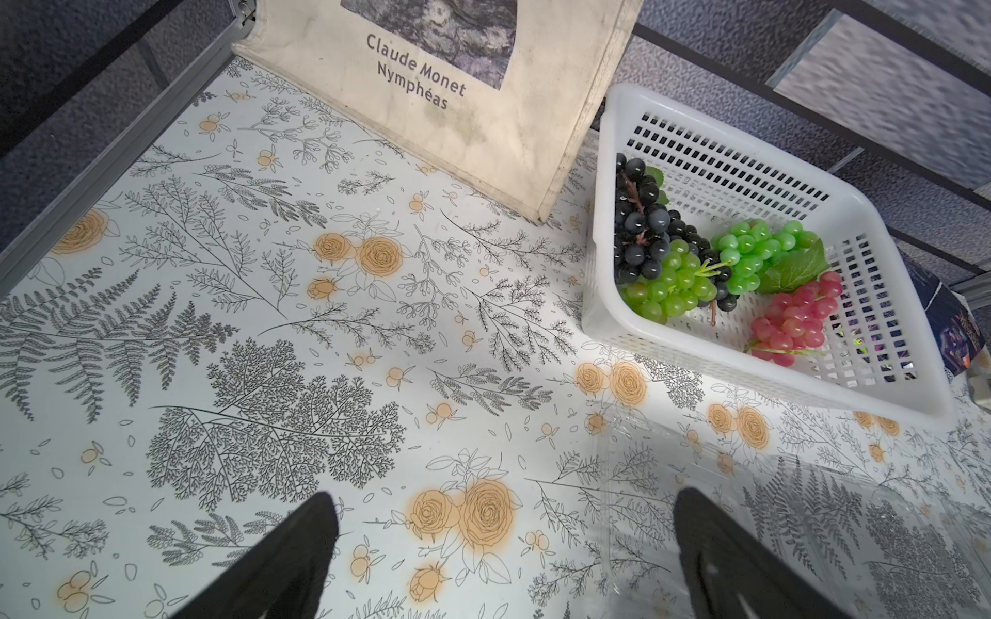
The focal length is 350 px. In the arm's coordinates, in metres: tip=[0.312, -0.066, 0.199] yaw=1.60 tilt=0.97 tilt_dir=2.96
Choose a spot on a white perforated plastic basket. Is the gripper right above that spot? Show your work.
White perforated plastic basket: pixel (731, 179)
Going straight down, the gripper lands at: (425, 498)
Error right in the image ≈ 0.309 m
Error up in the image ≈ 0.306 m
Image right, in the arm's axes = (cos(yaw), sin(yaw)) = (cos(1.60), sin(1.60)) = (-0.029, 1.000)
Image up, in the arm's axes = (-sin(yaw), cos(yaw)) = (-1.000, -0.029)
Move = error right × image right + error up × image up = 0.309 × (-0.029, 1.000) + 0.306 × (-1.000, -0.029) = (-0.315, 0.300) m
Goal = tip + move = (0.312, -0.066) + (-0.315, 0.300) = (-0.003, 0.234) m
Distance to move = √((-0.315)² + 0.300²) = 0.435 m
Lined up (within 0.02 m)? 0.435 ≥ 0.02, so no
